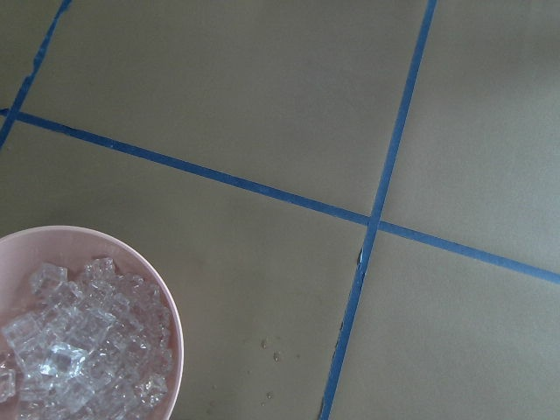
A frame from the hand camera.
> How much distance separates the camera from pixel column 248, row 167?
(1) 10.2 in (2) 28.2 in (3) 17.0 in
3
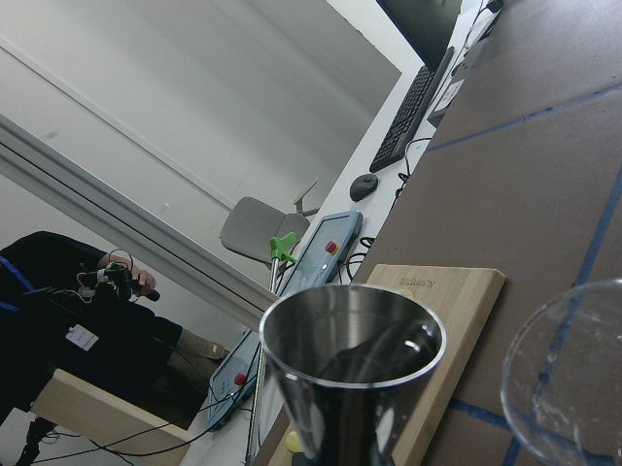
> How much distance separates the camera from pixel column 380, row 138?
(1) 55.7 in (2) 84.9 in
1
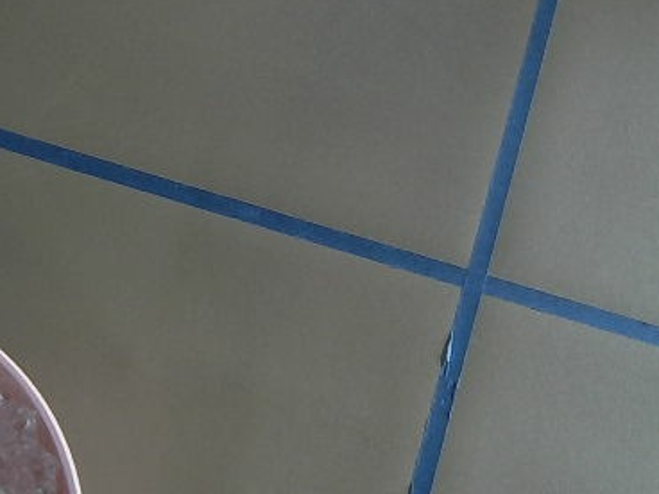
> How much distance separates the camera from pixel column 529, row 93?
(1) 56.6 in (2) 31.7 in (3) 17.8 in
3
